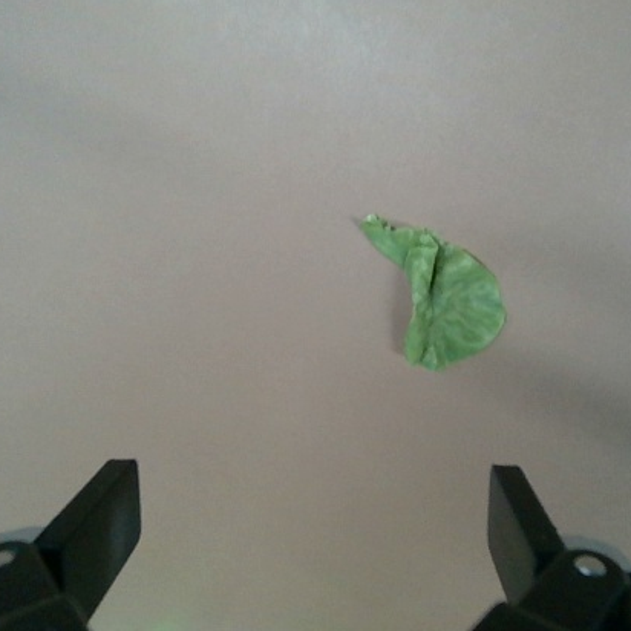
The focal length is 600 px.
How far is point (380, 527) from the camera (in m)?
0.565
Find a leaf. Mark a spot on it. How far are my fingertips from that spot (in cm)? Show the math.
Where the fingertips would meet: pixel (315, 494), depth ≈ 16.4 cm
Leaf: pixel (447, 300), depth ≈ 49.8 cm
Ahead = object depth - fingertip depth = 49.8 - 16.4 = 33.4 cm
Right of the fingertips ≈ 9.0 cm
Down from the fingertips ≈ -3.6 cm
Total distance = sqrt(ahead^2 + right^2 + down^2) = sqrt(33.4^2 + 9.0^2 + (-3.6)^2) = 34.8 cm
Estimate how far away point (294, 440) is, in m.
0.562
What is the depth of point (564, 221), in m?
0.476
